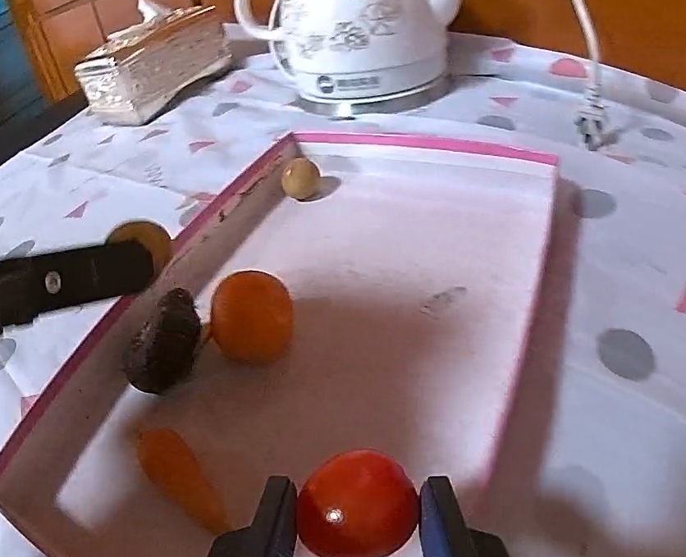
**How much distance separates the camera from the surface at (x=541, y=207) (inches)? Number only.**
11.2

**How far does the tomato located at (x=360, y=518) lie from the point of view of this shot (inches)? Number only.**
4.2

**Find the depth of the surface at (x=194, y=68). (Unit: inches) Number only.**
22.7

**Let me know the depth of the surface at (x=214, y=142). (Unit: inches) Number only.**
17.4

